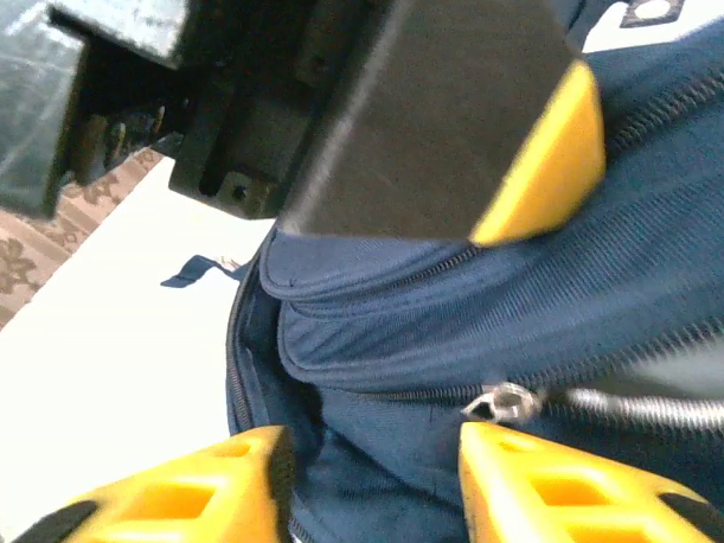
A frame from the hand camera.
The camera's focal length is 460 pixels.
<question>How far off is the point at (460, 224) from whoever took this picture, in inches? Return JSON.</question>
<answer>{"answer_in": 3.4}</answer>
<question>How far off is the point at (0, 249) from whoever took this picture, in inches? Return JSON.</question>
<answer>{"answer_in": 20.7}</answer>
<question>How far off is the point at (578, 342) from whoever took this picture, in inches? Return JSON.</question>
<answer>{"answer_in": 3.9}</answer>
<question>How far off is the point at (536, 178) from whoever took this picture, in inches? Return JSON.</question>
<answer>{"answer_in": 3.3}</answer>
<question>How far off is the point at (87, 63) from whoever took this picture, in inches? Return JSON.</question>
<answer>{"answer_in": 1.8}</answer>
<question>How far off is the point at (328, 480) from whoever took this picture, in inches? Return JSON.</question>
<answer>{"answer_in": 6.5}</answer>
